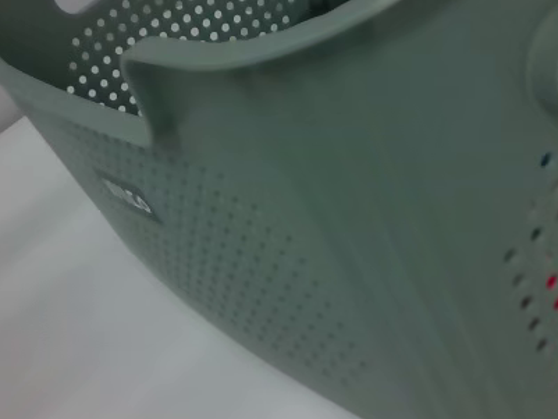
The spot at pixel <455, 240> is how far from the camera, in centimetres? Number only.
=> 23.1
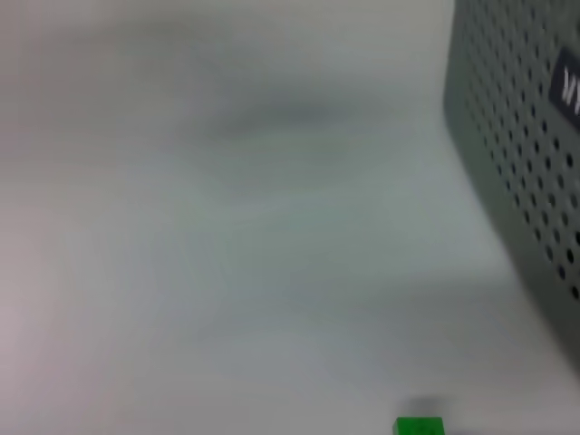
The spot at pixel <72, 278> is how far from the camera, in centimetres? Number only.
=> 28.3
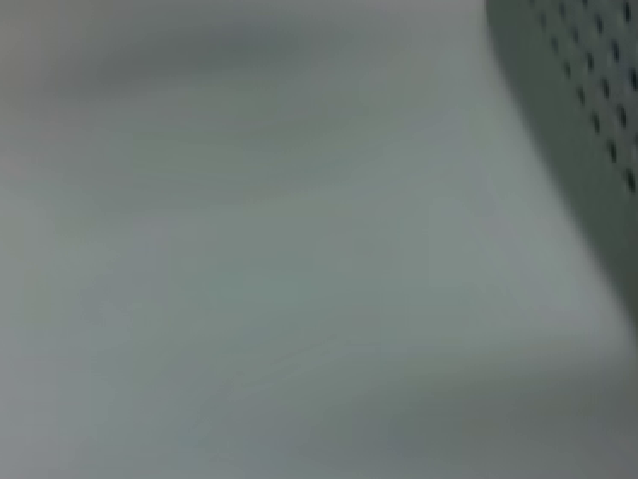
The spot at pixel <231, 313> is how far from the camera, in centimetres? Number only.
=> 26.6
